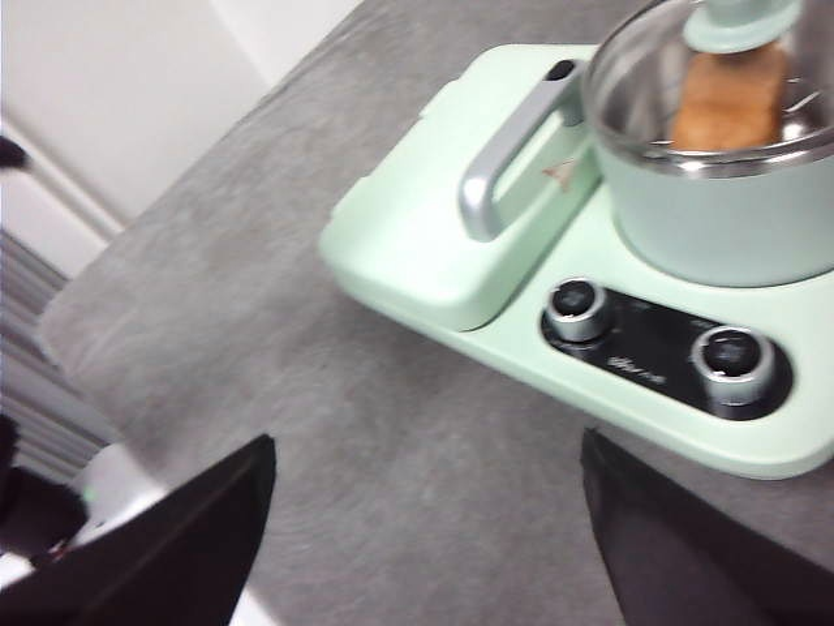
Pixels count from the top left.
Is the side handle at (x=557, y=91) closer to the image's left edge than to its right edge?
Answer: no
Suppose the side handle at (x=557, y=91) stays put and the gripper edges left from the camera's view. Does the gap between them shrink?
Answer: no
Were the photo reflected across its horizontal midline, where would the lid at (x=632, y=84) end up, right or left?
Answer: right
